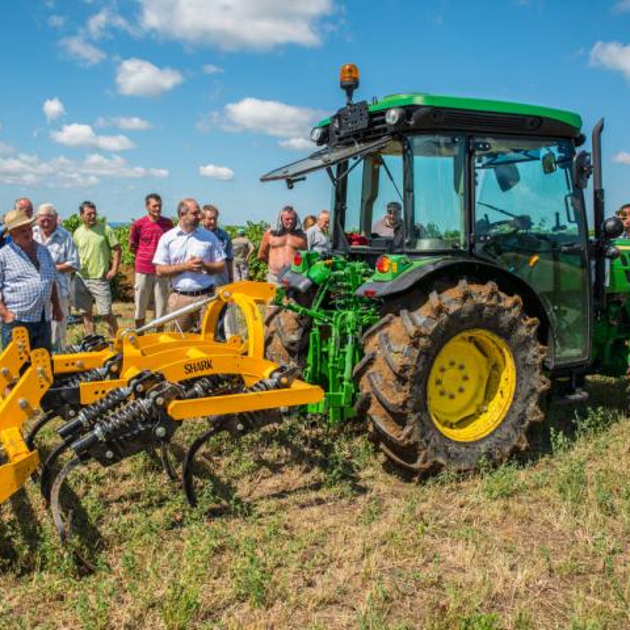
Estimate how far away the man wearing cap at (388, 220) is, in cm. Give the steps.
Endpoints: (400, 203), (377, 236)
Physical size ≈ 27.7 cm
Size in the image = √((400 − 377)² + (236 − 203)²) = 40 px
Focal length ≈ 690 px
Distance = focal length × physical size / size in the image = 690 × 27.7 / 40 = 477.8 cm
